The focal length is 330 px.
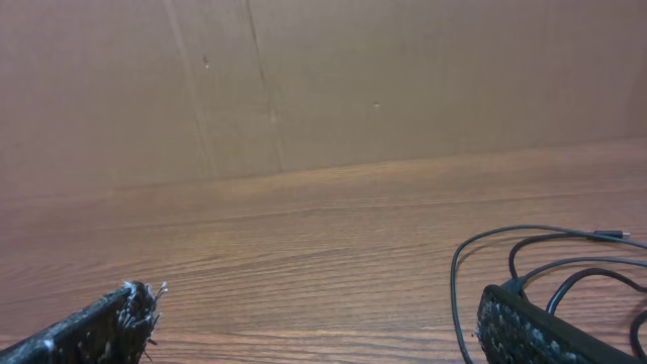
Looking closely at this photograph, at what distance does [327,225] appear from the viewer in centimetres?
46.4

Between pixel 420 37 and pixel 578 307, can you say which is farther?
pixel 420 37

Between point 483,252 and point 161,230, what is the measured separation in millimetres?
469

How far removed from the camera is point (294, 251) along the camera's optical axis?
422 mm

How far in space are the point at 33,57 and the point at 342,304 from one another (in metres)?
0.730

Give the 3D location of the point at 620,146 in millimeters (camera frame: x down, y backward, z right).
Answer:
(-57, -540, 497)

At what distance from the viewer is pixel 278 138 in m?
0.636

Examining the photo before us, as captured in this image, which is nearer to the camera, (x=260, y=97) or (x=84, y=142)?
(x=260, y=97)

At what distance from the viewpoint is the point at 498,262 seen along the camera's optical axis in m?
0.348

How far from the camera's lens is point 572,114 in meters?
0.560

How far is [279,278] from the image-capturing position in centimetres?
38.1

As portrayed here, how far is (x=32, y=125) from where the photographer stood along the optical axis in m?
0.681

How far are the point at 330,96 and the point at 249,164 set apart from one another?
21.4 cm

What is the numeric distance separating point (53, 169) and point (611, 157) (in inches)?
42.23

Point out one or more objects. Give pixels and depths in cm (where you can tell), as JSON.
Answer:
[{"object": "brown cardboard wall", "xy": [324, 82], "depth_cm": 58.3}, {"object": "cables", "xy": [537, 226]}]

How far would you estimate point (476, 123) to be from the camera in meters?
0.584

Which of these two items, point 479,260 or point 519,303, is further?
point 479,260

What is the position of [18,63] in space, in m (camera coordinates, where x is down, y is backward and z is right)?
(-0.225, -0.626, -0.581)
